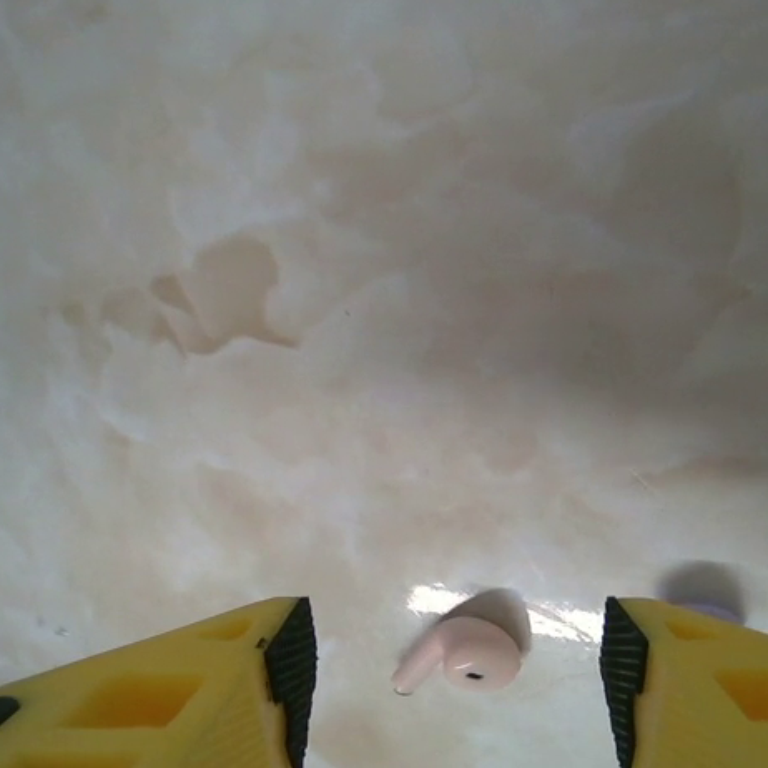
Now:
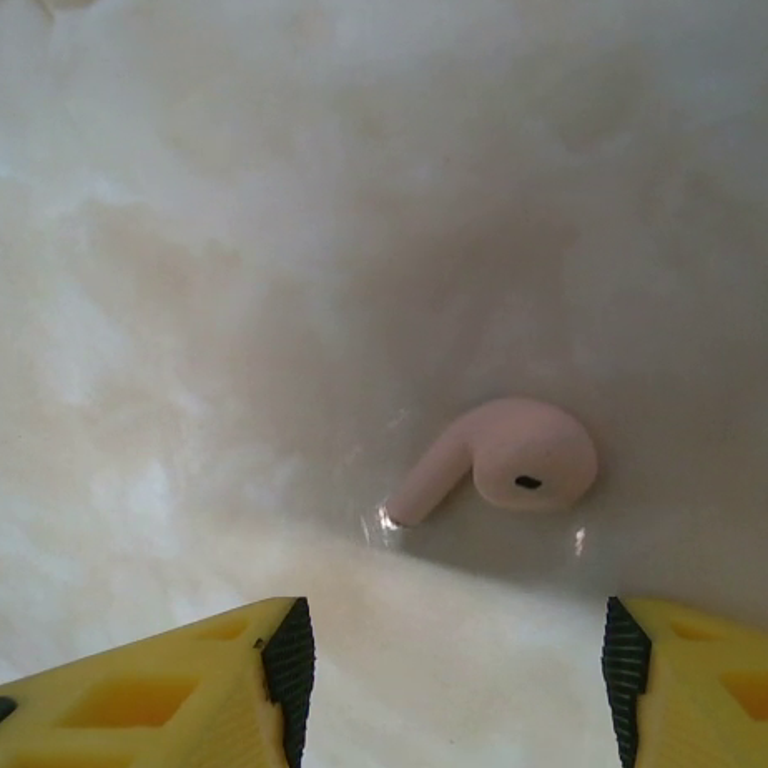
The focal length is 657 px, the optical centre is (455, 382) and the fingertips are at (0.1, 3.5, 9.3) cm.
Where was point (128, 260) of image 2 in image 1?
[225, 503]
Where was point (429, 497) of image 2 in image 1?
[417, 675]
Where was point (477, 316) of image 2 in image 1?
[446, 562]
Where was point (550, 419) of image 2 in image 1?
[491, 631]
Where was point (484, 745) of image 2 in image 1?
out of view
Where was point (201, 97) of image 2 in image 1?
[279, 415]
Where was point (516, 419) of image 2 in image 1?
[470, 629]
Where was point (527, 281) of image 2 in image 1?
[476, 544]
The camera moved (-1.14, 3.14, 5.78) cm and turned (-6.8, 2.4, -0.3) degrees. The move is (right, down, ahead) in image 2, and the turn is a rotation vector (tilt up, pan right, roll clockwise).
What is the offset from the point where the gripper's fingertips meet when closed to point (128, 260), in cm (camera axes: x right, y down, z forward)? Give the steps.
Match in image 1: (225, 503)
Lens distortion: small
With the camera's turn undone = (225, 503) rotated by (6.8, -2.4, 0.3) degrees = (197, 424)
Disparity in y = 424 - 260 = 164 px
Pixels from centre = 424 - 382 = 42 px
Depth = (focal length · move down - pixels from centre · move ahead) / disparity = (657 · 3.14 - 42 · 5.78) / 164 = (2062.98 - 242.76) / 164 = 1820.22 / 164 = 11.1 cm
Right of the camera = (x - centre x) · depth / focal length = (128 - 455) · 11.1 / 657 = -5.5 cm
Down from the camera = (y - centre y) · depth / focal length = (260 - 382) · 11.1 / 657 = -2.1 cm
Offset = (right, down, depth) - fingertips = (-5.5, -2.1, 11.1) - (0.1, 3.5, 9.3) = (-5.6, -5.6, 1.8) cm
Between the fingers? no
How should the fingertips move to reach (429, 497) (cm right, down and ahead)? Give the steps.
Match in image 1: (417, 675)
Lens distortion: small
With the camera's turn undone = (417, 675) rotated by (6.8, -2.4, 0.3) degrees = (390, 586)
Disparity in y = 586 - 497 = 89 px
Pixels from centre = 586 - 382 = 204 px
Depth = (focal length · move down - pixels from centre · move ahead) / disparity = (657 · 3.14 - 204 · 5.78) / 89 = (2062.98 - 1179.12) / 89 = 883.86 / 89 = 9.9 cm
Right of the camera = (x - centre x) · depth / focal length = (429 - 455) · 9.9 / 657 = -0.4 cm
Down from the camera = (y - centre y) · depth / focal length = (497 - 382) · 9.9 / 657 = 1.7 cm
Offset = (right, down, depth) - fingertips = (-0.4, 1.7, 9.9) - (0.1, 3.5, 9.3) = (-0.5, -1.8, 0.6) cm
Between the fingers? maybe
